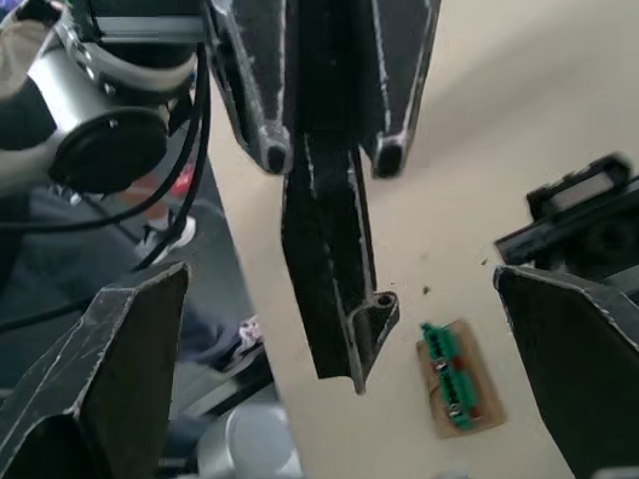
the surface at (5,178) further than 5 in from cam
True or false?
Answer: true
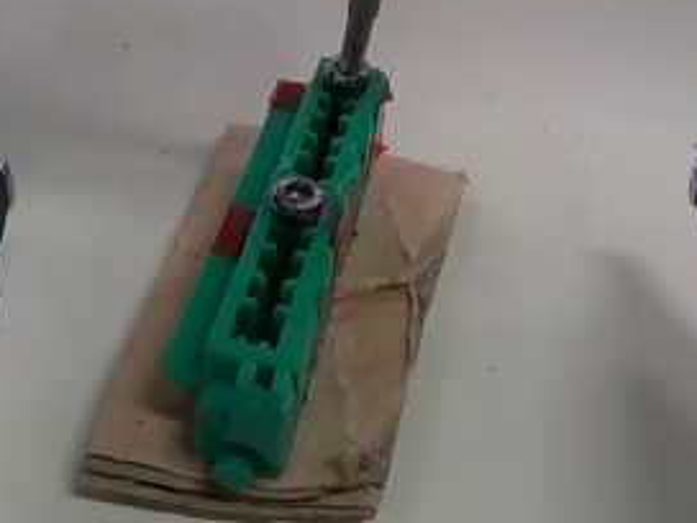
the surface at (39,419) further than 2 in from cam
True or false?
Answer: true
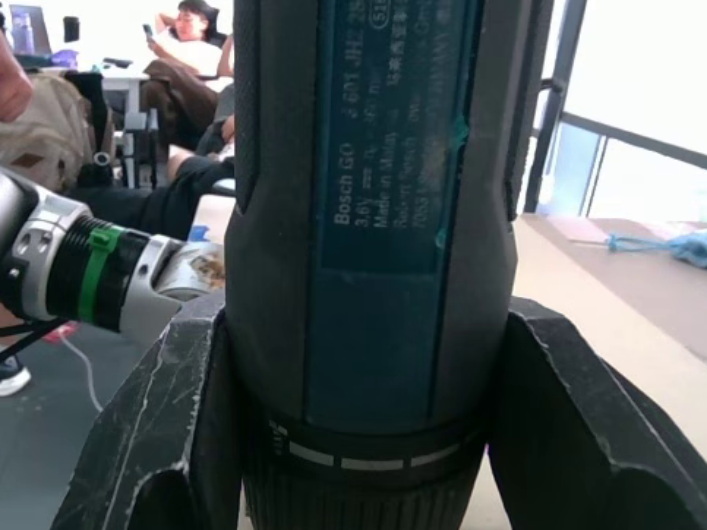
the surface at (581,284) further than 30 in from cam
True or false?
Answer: false
